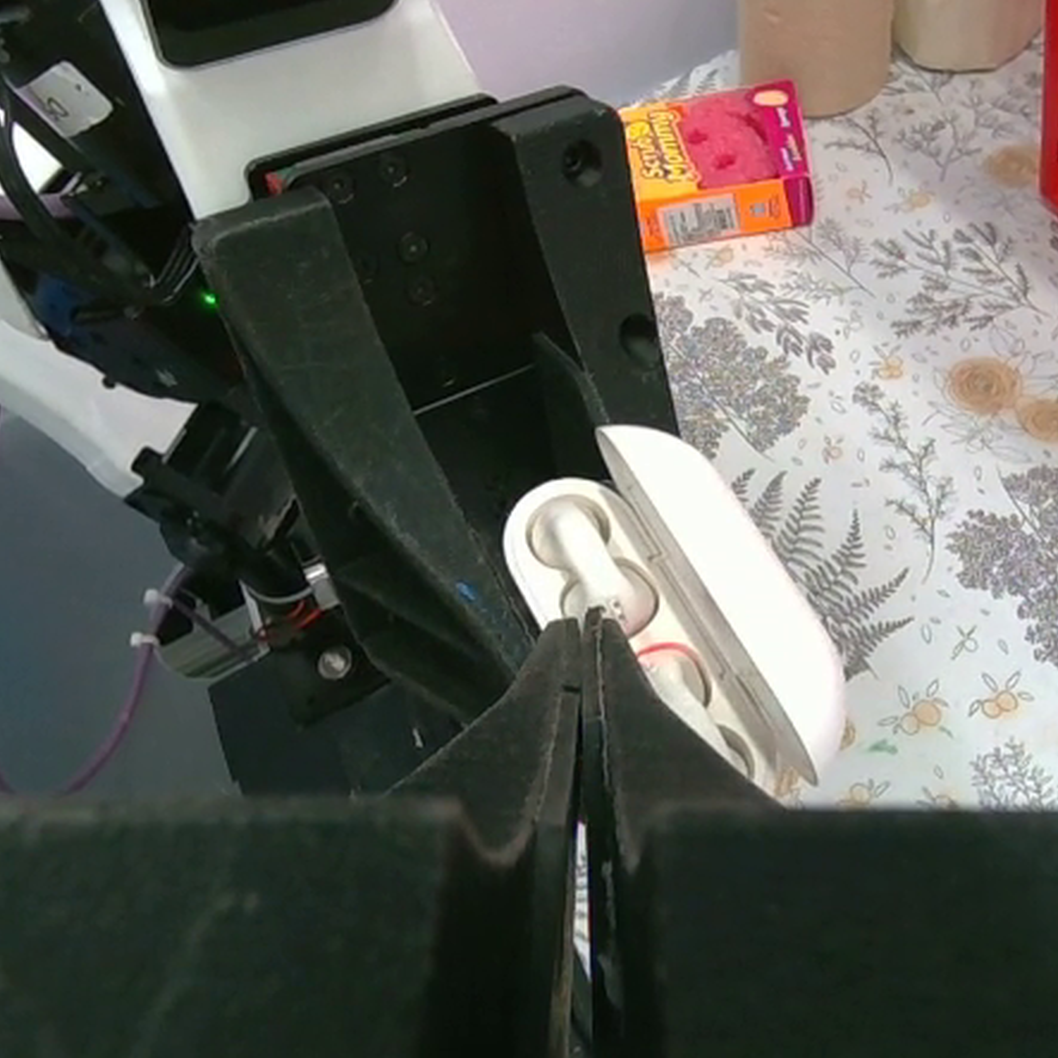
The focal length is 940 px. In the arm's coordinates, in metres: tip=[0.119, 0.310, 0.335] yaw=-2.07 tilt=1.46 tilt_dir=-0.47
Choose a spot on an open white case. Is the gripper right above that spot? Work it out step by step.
Open white case: at (724, 562)
Where the gripper would land: (760, 952)
Offset right in the picture ≈ 0.023 m, ignoring height (the point only appears left of the landing spot because of the viewpoint)
Offset up in the picture ≈ 0.006 m
Picture right, in the arm's axes = (cos(yaw), sin(yaw)) = (cos(-2.07), sin(-2.07)) = (-0.479, -0.878)
Picture up, in the arm's axes = (-sin(yaw), cos(yaw)) = (0.878, -0.479)
Move = offset right × picture right + offset up × picture up = 0.023 × (-0.479, -0.878) + 0.006 × (0.878, -0.479) = (-0.006, -0.023) m
New position = tip + move = (0.119, 0.310) + (-0.006, -0.023) = (0.113, 0.287) m
Length of the move = √((-0.006)² + (-0.023)²) = 0.024 m
Lined up (within 0.02 m)? 0.024 ≥ 0.02, so no
